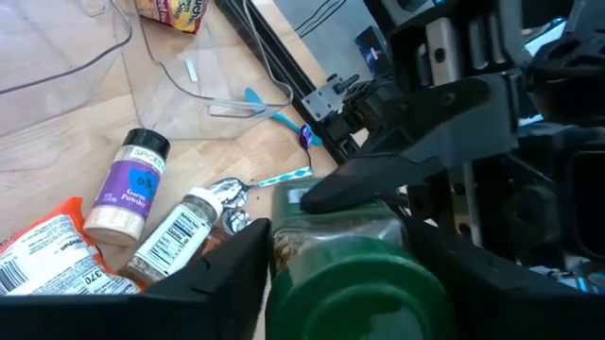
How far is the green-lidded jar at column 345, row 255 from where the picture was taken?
7.1cm
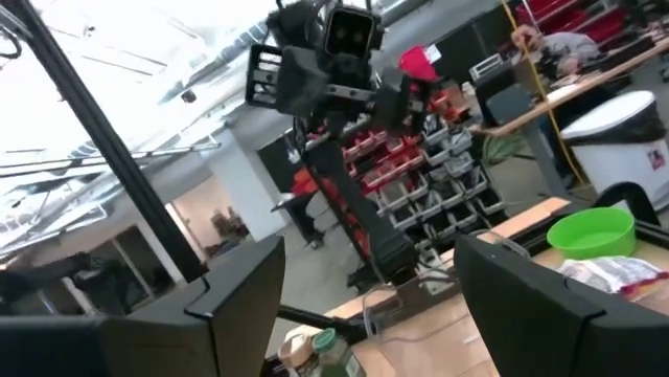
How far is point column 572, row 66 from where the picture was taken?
249.1cm
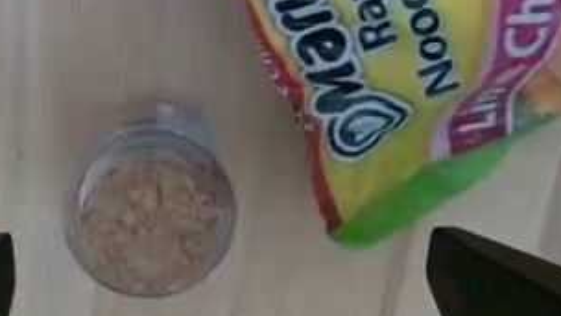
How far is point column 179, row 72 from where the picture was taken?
17.3cm
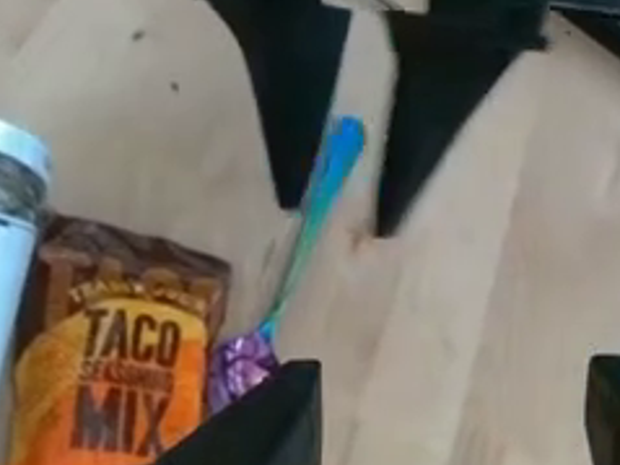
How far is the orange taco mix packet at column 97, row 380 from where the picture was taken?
28.3cm
